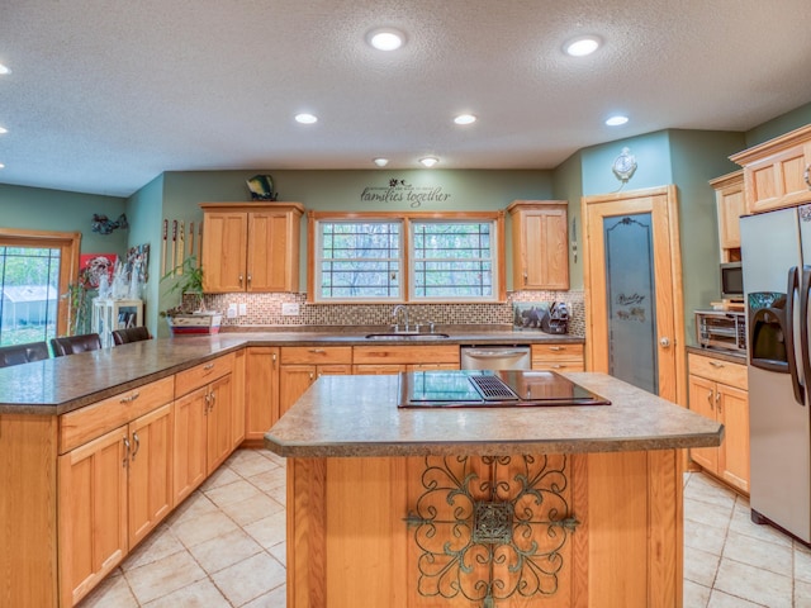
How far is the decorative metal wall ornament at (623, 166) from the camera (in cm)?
338.1
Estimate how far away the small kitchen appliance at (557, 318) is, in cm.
385.0
